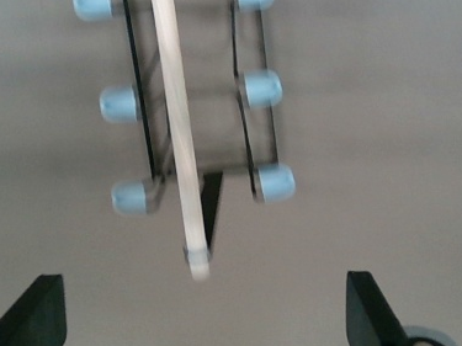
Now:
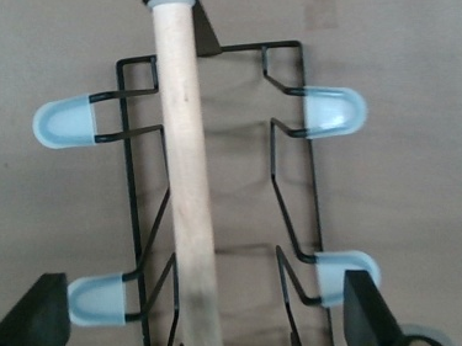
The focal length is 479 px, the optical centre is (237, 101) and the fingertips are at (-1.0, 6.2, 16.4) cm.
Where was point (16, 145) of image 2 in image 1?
[47, 21]
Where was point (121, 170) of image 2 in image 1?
[125, 37]
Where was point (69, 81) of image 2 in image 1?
out of view
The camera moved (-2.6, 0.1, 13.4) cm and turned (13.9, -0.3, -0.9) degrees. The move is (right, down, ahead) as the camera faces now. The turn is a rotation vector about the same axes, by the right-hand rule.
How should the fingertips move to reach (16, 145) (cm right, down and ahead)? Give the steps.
Match in image 1: (47, 21)
Lens distortion: small
Without the rotation = (47, 21) rotated by (-13.9, 0.3, 0.9) degrees = (52, 135)
Shift in x = 52 − 16 = 36 px
Pixels from centre = 52 − 237 = -185 px
Depth = (focal length × move right − pixels from centre × move ahead) ÷ shift = (479 × (-2.6) − (-185) × 13.4) ÷ 36 = (-1245.4 − (-2479)) ÷ 36 = 1233.6 ÷ 36 = 34.3 cm
Right of the camera = (x − centre x) × depth ÷ focal length = (16 − 237) × 34.3 ÷ 479 = -15.8 cm
Down from the camera = (y − centre y) × depth ÷ focal length = (145 − 101) × 34.3 ÷ 479 = 3.2 cm
From the fingertips = (right, down, depth) − fingertips = (-15.8, 3.2, 34.3) − (-1.0, 6.2, 16.4) = (-14.8, -3.0, 17.9) cm
Would closing now pinch that exact spot? no
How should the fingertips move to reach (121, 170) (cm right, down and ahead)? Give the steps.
Match in image 1: (125, 37)
Lens distortion: small
Without the rotation = (125, 37) rotated by (-13.9, 0.3, 0.9) degrees = (128, 152)
Shift in y = 152 − 170 = -18 px
Pixels from centre = 152 − 101 = 51 px
Depth = (focal length × move down − pixels from centre × move ahead) ÷ shift = (479 × 0.1 − 51 × 13.4) ÷ (-18) = (47.9 − 683.4) ÷ (-18) = -635.5 ÷ (-18) = 35.3 cm
Right of the camera = (x − centre x) × depth ÷ focal length = (121 − 237) × 35.3 ÷ 479 = -8.5 cm
Down from the camera = (y − centre y) × depth ÷ focal length = (170 − 101) × 35.3 ÷ 479 = 5.1 cm
From the fingertips = (right, down, depth) − fingertips = (-8.5, 5.1, 35.3) − (-1.0, 6.2, 16.4) = (-7.5, -1.1, 18.9) cm
Would closing now pinch that exact spot? no
